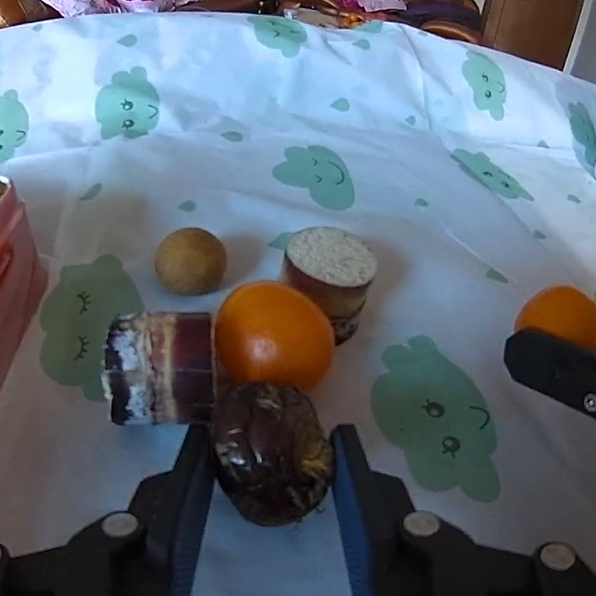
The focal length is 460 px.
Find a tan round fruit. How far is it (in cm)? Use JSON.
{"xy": [190, 259], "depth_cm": 16.6}
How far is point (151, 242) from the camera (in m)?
0.193
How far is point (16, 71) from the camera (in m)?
0.256
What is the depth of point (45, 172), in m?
0.231
